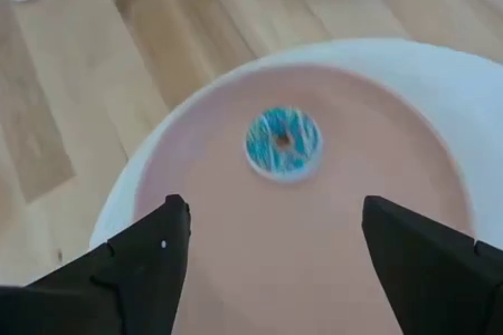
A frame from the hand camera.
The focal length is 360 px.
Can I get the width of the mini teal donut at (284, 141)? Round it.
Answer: 2 in
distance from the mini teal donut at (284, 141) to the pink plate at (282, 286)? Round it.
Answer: 4 in
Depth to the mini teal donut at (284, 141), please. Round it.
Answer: 9 in
